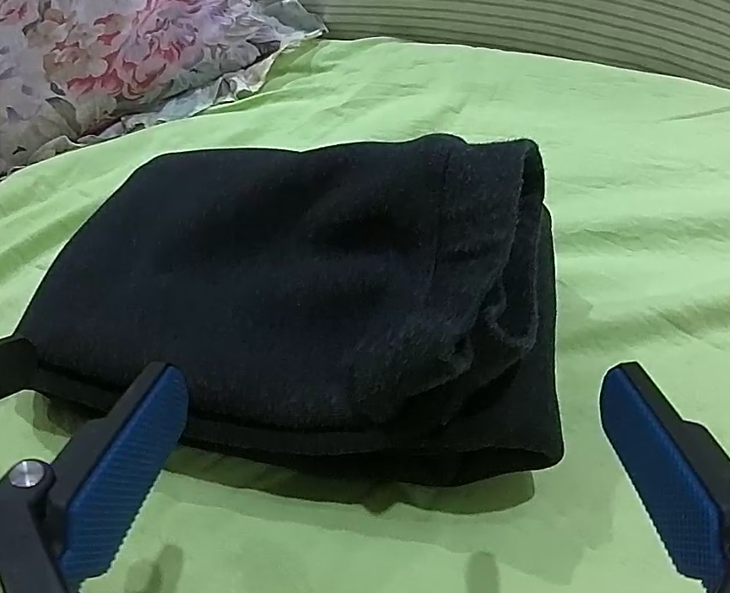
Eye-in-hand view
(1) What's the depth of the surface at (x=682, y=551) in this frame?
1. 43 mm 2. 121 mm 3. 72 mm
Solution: 3.
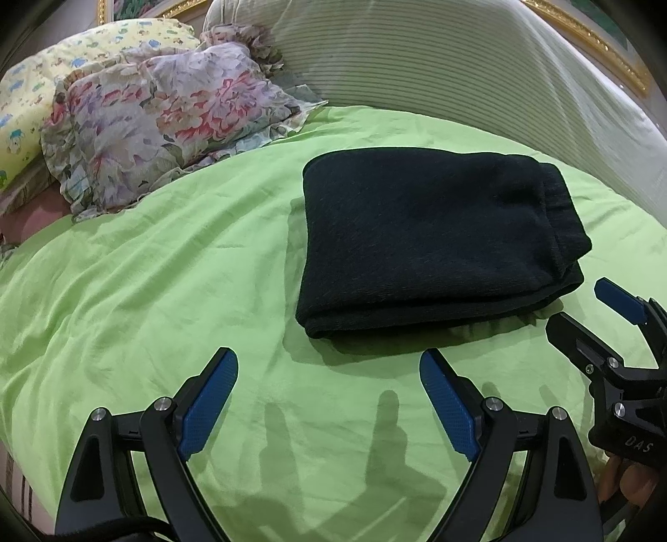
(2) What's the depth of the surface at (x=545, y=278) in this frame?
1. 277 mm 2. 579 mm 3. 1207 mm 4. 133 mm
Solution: 4.
